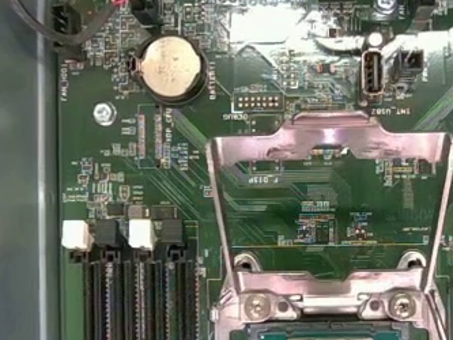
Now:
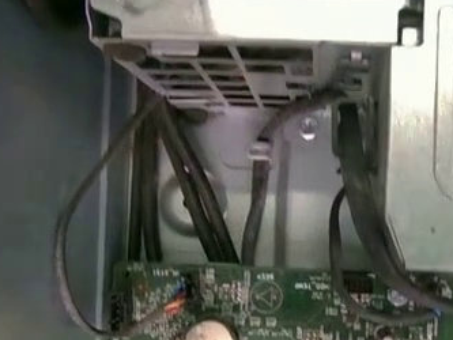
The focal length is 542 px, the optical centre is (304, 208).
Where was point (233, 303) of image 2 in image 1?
[196, 24]
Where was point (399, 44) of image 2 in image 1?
out of view
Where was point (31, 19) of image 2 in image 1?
out of view
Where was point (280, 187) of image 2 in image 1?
out of view
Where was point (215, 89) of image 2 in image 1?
out of view
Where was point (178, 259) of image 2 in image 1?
out of view
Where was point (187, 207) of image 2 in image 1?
out of view
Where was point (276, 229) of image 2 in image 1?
out of view
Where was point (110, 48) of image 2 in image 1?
out of view
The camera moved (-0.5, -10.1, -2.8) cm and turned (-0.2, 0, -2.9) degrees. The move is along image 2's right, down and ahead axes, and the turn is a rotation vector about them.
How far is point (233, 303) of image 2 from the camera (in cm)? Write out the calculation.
Match in image 1: (196, 24)
Lens distortion: small
Without the rotation = (196, 24) rotated by (0.2, 0, 2.9) degrees = (205, 17)
Disparity in y = 17 − 303 = -286 px
Pixels from centre = 17 − 208 = -191 px
Depth = (focal length × move down − pixels from centre × move ahead) / disparity = (542 × (-10.1) − (-191) × (-2.8)) / (-286) = (-5474.2 − 534.8) / (-286) = -6009 / (-286) = 21.0 cm
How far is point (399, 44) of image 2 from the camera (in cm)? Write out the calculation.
Match in image 1: out of view, so can't triangulate
Estimated depth ≈ 12.9 cm
